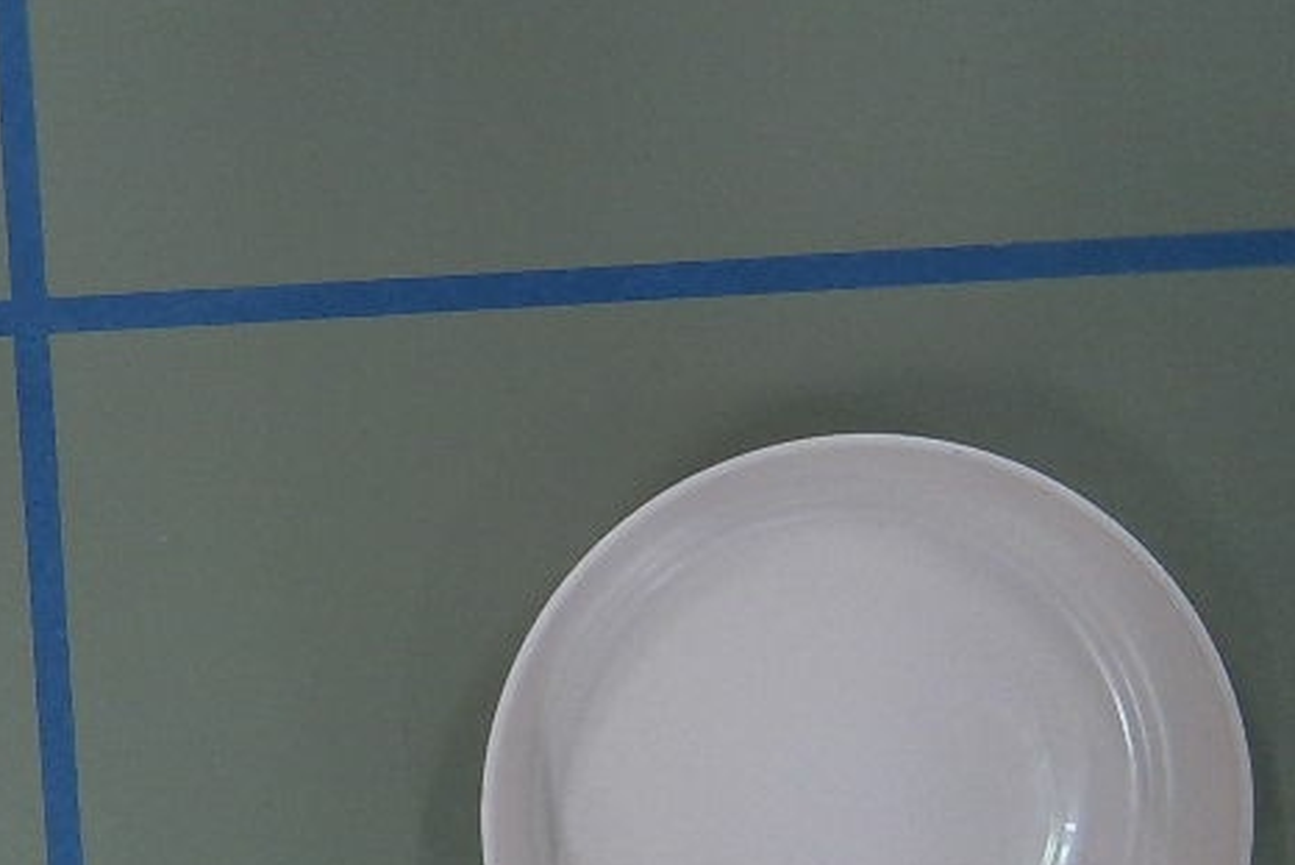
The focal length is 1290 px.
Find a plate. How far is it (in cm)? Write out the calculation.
Position in the image: (868, 788)
Endpoints: (482, 814), (1249, 814)
Size in the image = 1249 - 482 = 767 px
Actual size ≈ 20.1 cm
Depth = focal length · actual size / size in the image = 1290 · 20.1 / 767 = 33.8 cm
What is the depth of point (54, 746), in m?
0.37
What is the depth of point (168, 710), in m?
0.37
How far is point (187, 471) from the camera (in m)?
0.37
